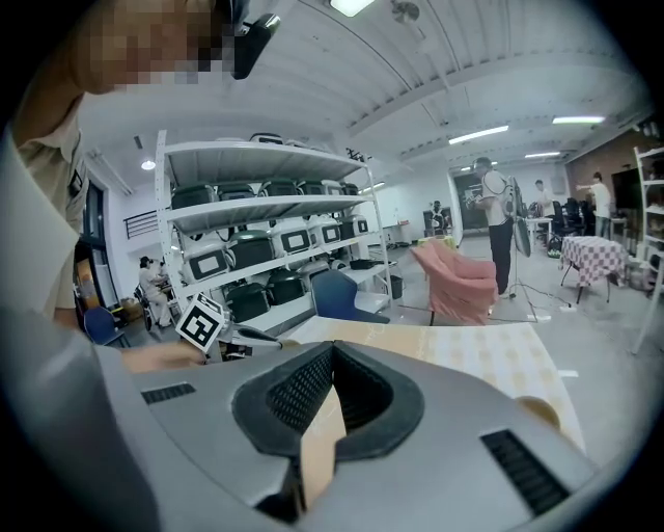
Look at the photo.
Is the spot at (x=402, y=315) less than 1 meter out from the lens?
Nope.
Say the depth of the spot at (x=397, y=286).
2.14 meters.
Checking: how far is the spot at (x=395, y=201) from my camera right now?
4.83 meters.
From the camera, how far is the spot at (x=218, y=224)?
1.14 meters.
